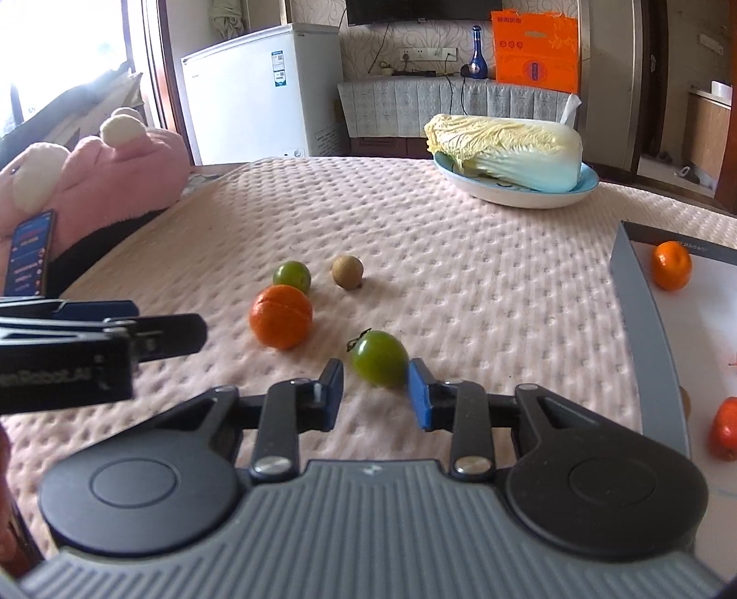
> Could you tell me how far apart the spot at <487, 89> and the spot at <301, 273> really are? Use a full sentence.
The estimated distance from the spot at <301, 273> to the spot at <487, 89> is 155.4 cm.
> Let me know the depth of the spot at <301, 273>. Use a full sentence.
The spot at <301, 273> sits 23.4 cm from the camera.
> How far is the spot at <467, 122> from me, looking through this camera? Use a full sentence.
The spot at <467, 122> appears at a camera distance of 36.3 cm.
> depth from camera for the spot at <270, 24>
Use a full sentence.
The spot at <270, 24> sits 178.1 cm from the camera.
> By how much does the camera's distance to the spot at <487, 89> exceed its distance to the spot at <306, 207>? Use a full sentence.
The spot at <487, 89> is farther from the camera than the spot at <306, 207> by 99.0 cm.
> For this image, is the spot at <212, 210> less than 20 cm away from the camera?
No
